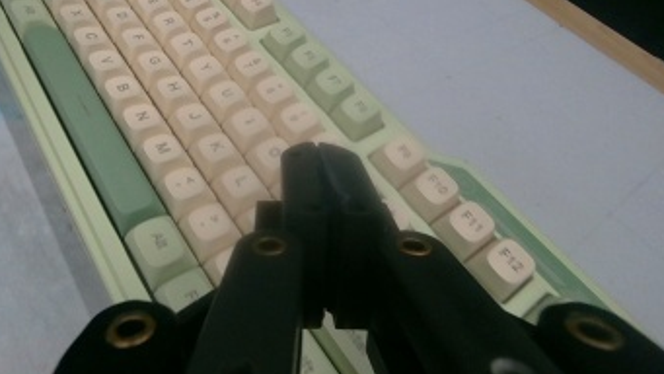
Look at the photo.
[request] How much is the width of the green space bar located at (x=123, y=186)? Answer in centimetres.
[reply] Close to 1.7 centimeters.
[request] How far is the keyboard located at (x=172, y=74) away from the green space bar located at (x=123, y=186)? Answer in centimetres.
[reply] Somewhere around 6.3 centimeters.
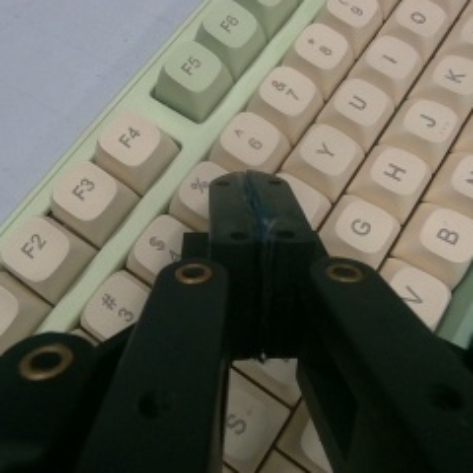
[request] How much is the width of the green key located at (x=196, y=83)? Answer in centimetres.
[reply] Close to 1.8 centimeters.
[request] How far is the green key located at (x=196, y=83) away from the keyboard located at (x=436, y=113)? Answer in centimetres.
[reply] Somewhere around 6.8 centimeters.
